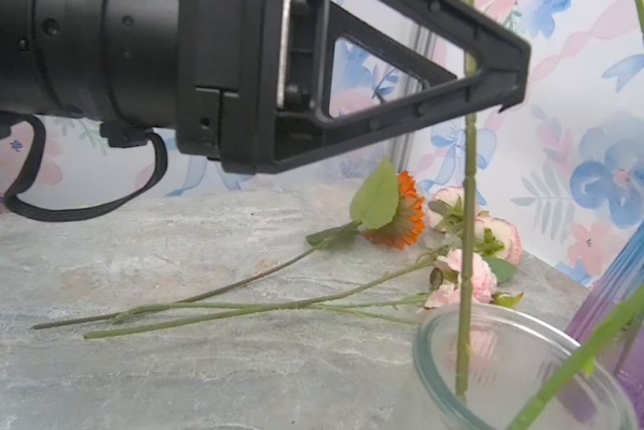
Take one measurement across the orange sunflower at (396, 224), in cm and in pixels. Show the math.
Actual span ≈ 7.7 cm
Edge pixels: (384, 244), (417, 192)
Apparent span = √((417 - 384)² + (244 - 192)²) = 62 px
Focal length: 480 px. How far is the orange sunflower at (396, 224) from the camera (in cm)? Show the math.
Depth = focal length · actual span / apparent span = 480 · 7.7 / 62 = 59.6 cm
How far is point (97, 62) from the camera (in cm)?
16.1
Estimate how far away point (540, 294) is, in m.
0.611
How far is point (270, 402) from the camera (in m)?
0.385
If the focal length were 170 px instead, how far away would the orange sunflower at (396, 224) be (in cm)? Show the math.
Depth = focal length · actual span / apparent span = 170 · 7.7 / 62 = 21.1 cm
